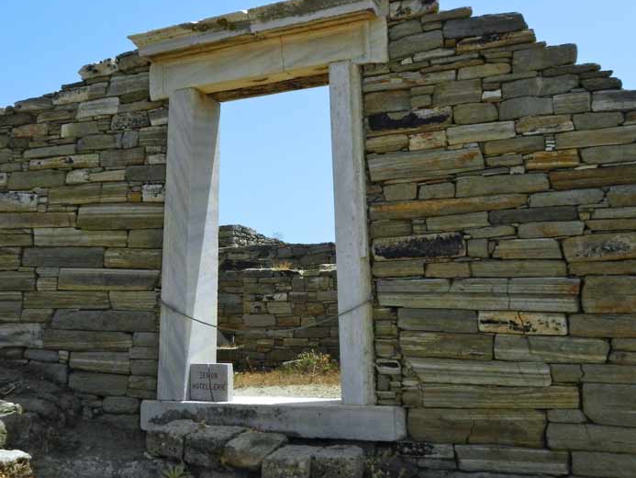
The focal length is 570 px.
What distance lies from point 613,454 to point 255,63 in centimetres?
385

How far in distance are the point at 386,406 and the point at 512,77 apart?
2520 millimetres

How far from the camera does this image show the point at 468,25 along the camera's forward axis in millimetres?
4228

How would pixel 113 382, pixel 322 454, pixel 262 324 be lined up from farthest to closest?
1. pixel 262 324
2. pixel 113 382
3. pixel 322 454

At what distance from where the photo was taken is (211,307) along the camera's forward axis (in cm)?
498

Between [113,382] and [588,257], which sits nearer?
[588,257]

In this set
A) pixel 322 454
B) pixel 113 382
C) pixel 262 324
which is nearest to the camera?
pixel 322 454

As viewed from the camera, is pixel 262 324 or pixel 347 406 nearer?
pixel 347 406

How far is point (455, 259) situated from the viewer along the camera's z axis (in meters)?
4.06

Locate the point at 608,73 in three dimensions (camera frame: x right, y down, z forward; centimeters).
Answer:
(199, -113, 392)

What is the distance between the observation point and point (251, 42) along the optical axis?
4.73 m

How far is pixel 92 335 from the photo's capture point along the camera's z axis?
4.87 meters

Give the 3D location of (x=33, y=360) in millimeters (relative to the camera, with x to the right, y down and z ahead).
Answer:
(-2531, 1082, 5002)

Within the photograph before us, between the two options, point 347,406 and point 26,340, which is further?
point 26,340

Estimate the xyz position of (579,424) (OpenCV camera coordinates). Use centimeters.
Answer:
(169, 119, 369)

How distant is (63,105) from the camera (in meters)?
5.31

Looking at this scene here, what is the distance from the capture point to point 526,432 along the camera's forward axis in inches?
148

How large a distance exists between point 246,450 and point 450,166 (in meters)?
2.45

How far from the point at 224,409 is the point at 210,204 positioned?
1.76 m

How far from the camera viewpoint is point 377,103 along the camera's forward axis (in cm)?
440

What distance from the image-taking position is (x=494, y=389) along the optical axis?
3.87 metres

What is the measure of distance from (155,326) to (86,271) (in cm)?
85

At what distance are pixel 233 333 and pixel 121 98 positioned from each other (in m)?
4.98
